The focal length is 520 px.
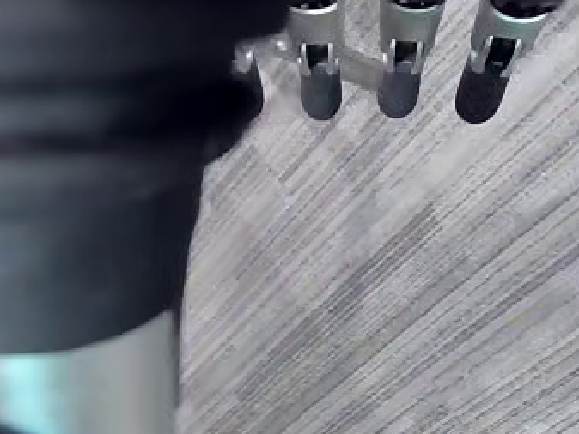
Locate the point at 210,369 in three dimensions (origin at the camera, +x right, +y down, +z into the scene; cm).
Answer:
(-12.2, 23.6, 81.1)

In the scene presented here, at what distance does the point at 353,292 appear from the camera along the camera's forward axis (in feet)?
2.217

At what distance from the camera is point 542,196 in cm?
54.9

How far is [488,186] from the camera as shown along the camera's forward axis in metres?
0.579

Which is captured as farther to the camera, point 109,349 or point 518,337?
point 518,337

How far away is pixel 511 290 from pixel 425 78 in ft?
0.876

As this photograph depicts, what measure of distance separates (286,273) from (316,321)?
80mm

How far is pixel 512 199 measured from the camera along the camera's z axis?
0.566 metres

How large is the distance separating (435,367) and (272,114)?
15.81 inches

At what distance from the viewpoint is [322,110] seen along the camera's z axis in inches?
7.81

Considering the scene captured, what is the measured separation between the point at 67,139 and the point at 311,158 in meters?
0.655

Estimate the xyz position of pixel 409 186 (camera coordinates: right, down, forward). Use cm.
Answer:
(14.8, -3.8, 63.1)

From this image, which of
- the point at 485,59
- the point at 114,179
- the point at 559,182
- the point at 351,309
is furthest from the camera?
the point at 351,309

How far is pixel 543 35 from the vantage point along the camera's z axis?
1.776 ft

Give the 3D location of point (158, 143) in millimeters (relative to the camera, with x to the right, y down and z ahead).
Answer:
(-14, -8, 58)

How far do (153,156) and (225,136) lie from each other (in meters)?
0.010

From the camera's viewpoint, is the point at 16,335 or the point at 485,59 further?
the point at 485,59

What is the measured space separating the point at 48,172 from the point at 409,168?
60.3cm

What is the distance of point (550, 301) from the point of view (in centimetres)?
54.5

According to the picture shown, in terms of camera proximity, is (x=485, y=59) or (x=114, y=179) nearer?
(x=114, y=179)

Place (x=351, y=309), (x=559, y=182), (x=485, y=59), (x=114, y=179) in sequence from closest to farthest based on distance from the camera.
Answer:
(x=114, y=179)
(x=485, y=59)
(x=559, y=182)
(x=351, y=309)

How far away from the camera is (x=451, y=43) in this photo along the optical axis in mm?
598

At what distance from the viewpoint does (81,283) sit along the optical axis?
0.064m
